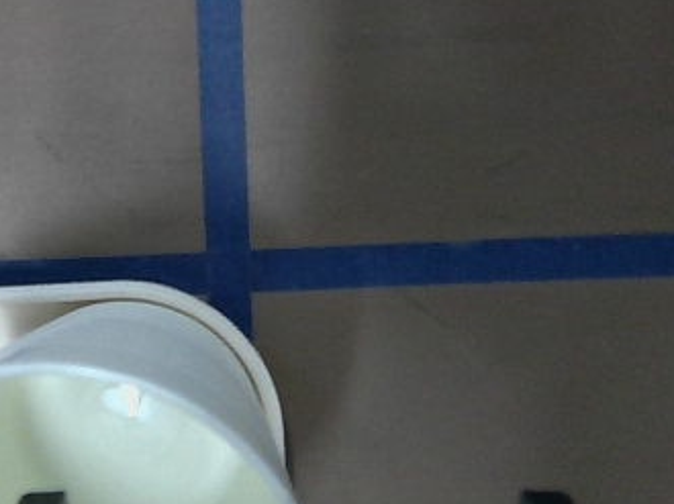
[INFO] viewer distance to point <117, 17>: 20.1 centimetres
[INFO] Euclidean distance point <431, 237> to point <56, 164>: 8.6 centimetres
[INFO] point <311, 484> camera depth: 22.6 centimetres
[INFO] point <117, 17> to point <178, 152> dist: 3.2 centimetres
[INFO] camera range to point <178, 152>: 20.8 centimetres
[INFO] depth to point <587, 454>: 22.9 centimetres
[INFO] point <113, 170> distance from lens: 20.7 centimetres
